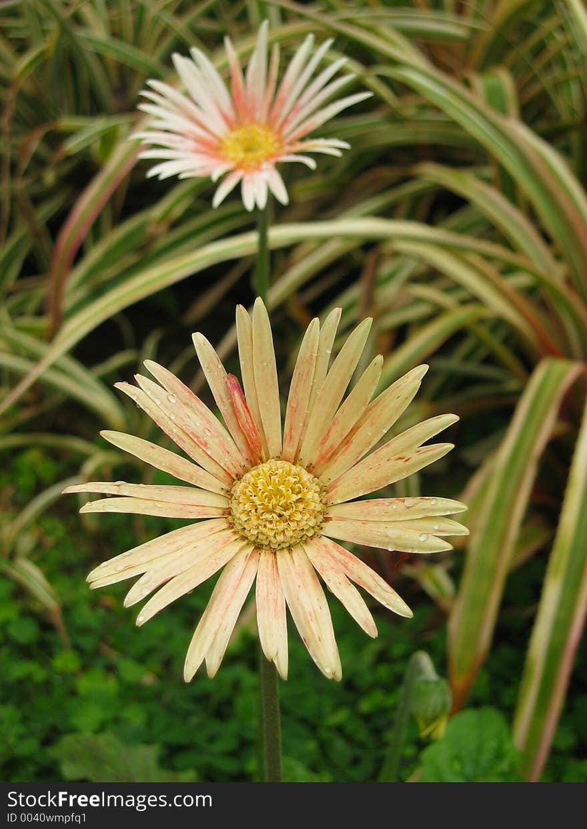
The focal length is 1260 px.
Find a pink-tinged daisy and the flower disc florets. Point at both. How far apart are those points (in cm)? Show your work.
Pink-tinged daisy: at (275, 491), depth ≈ 30.2 cm
Flower disc florets: at (277, 505), depth ≈ 29.5 cm
Offset across the image ≈ 0.3 cm
Depth offset = 30.2 − 29.5 = 0.7 cm
Distance = √(offset across the image² + depth offset²) = √(0.3² + 0.7²) = 0.8 cm
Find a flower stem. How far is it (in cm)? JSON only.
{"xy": [269, 720], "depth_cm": 29.1}
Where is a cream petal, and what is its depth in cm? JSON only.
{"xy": [154, 492], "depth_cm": 28.6}
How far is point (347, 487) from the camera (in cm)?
29.3
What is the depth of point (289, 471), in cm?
30.6
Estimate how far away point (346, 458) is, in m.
0.296
